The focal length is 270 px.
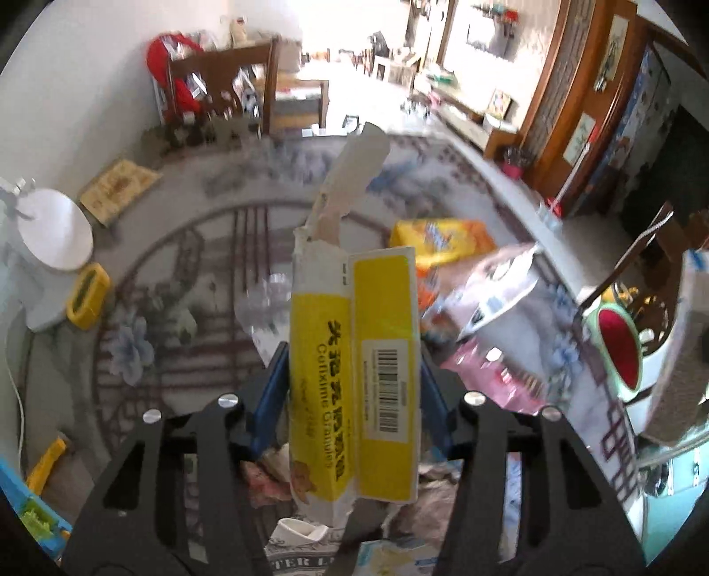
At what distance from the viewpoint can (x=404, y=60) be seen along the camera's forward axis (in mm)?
3436

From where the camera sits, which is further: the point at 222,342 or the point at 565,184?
the point at 565,184

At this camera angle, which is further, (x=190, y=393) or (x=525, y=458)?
(x=190, y=393)

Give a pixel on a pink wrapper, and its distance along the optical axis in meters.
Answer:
(492, 372), 0.196 meters

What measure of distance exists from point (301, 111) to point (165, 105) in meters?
1.30

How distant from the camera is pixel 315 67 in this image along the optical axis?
410.8cm

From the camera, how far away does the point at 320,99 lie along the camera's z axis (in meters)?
1.72

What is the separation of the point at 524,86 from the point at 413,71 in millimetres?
2268

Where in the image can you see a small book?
(119, 190)

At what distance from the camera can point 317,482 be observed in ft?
0.26

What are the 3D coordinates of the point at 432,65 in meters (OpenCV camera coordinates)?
(1.149, -3.051, 2.913)

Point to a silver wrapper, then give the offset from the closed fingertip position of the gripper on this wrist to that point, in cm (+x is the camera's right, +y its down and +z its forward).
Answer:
[500,283], offset (17.1, -2.8, 15.1)

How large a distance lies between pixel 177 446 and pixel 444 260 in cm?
29.2

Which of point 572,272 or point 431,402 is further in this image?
point 572,272

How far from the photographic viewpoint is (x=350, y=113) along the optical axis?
218.6 cm

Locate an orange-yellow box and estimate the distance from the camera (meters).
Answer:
[443, 241], 0.305 meters

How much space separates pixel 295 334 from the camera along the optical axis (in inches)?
3.57

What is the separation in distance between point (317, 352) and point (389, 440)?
0.05 meters

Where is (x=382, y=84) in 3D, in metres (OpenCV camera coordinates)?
(0.482, -3.151, 3.633)

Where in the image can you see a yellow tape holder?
[87, 294]

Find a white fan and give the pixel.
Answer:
(53, 234)

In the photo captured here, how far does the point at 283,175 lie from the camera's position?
419 mm

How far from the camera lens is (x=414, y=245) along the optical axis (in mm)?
293
